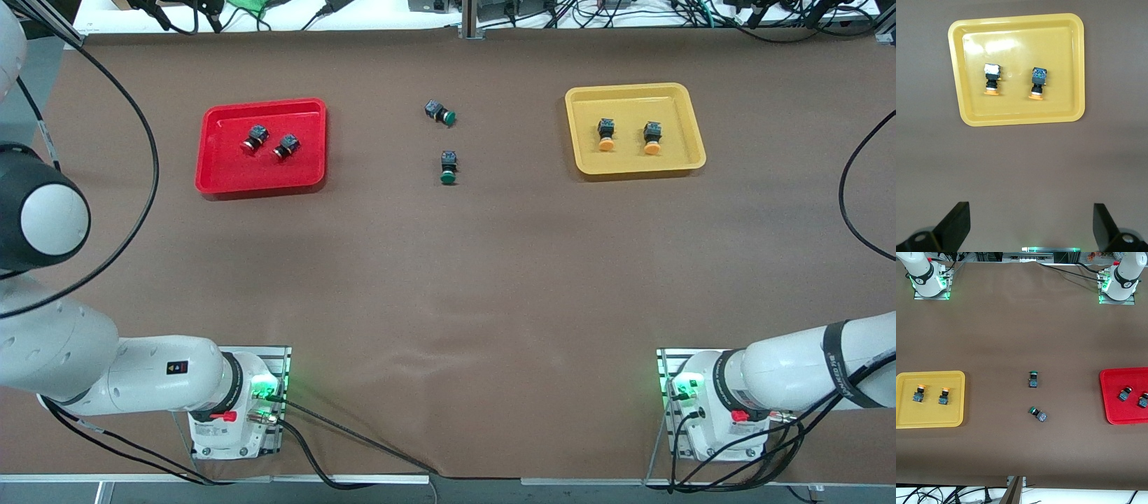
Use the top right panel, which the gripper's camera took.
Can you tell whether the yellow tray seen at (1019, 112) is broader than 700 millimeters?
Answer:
No.
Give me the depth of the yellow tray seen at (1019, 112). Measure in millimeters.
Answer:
About 591 millimeters.
